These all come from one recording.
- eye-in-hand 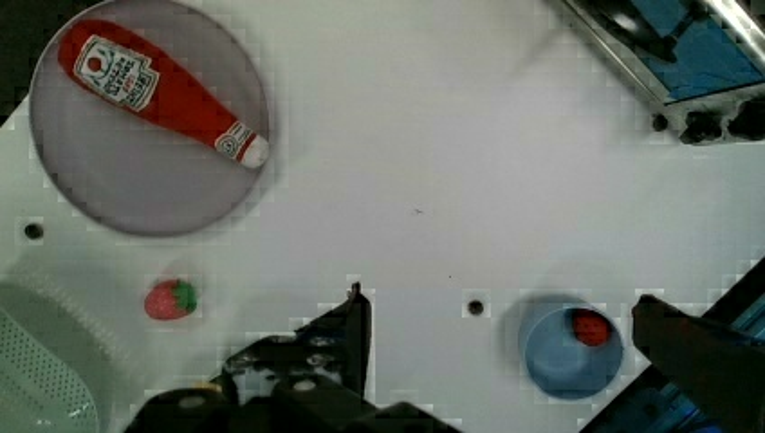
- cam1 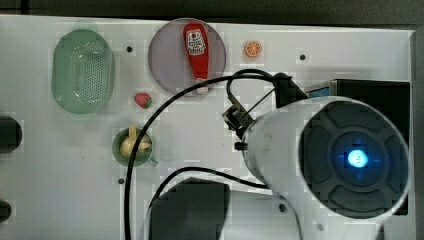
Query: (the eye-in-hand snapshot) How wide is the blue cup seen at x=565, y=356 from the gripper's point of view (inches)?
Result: 4.0 in
